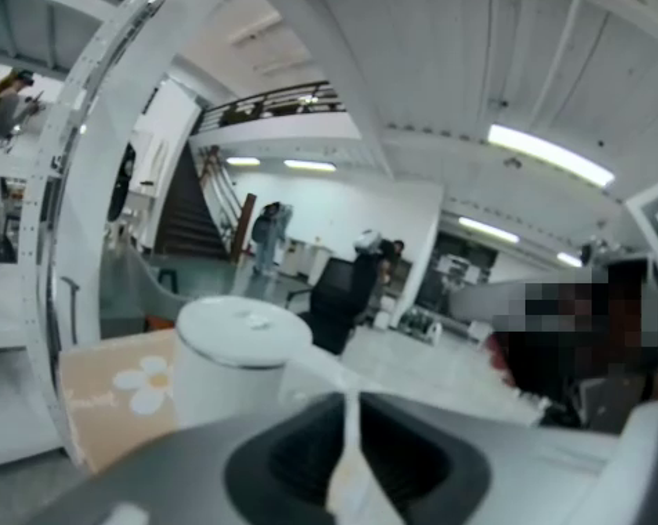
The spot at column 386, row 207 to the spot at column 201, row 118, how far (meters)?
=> 5.699
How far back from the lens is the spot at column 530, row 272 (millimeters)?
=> 3960
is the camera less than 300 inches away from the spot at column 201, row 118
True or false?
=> true
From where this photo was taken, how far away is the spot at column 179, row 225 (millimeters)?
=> 3018
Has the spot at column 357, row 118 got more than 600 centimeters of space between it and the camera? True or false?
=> false
